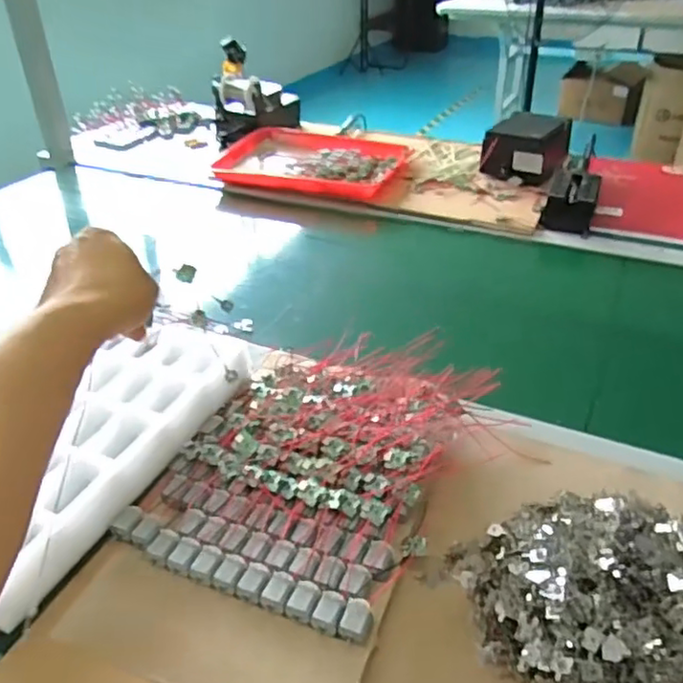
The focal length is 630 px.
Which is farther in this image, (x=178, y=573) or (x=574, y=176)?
(x=574, y=176)

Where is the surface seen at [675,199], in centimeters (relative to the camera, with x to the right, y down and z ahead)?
(57.8, -24.5, 109.5)

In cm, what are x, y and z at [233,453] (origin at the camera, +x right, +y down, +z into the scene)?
(-9.1, 9.5, 53.4)

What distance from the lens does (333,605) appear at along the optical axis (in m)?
0.428

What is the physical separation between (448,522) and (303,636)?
5.77 inches

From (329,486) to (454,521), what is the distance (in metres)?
0.103

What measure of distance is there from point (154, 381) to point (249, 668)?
289 mm

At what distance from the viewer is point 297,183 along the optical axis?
108.6cm

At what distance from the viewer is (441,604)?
44.8cm

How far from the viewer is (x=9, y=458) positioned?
1.043 feet

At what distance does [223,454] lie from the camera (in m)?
0.534

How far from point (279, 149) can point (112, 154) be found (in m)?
0.361

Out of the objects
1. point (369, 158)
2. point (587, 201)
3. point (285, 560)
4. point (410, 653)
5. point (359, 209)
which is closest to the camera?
point (410, 653)

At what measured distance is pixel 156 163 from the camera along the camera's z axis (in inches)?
51.49

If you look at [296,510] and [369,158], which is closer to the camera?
[296,510]

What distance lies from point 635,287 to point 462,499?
0.504 metres

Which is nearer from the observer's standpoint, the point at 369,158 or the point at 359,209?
the point at 359,209

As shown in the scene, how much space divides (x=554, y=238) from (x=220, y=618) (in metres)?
0.738

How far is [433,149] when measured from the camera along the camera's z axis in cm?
127.5

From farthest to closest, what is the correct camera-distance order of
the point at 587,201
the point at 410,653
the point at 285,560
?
the point at 587,201
the point at 285,560
the point at 410,653

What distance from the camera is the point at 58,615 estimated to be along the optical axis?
446mm

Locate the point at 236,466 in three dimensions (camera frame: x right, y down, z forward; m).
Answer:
(-0.087, 0.103, 0.524)

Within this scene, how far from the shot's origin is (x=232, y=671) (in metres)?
0.408
